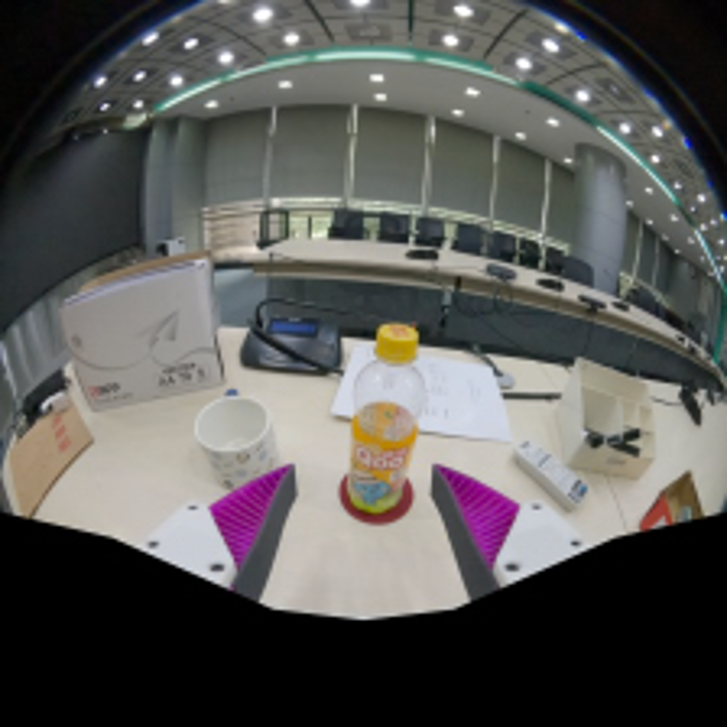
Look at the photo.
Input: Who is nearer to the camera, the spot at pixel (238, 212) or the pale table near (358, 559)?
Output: the pale table near (358, 559)
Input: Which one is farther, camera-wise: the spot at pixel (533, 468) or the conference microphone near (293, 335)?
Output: the conference microphone near (293, 335)
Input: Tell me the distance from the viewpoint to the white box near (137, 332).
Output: about 13.4in
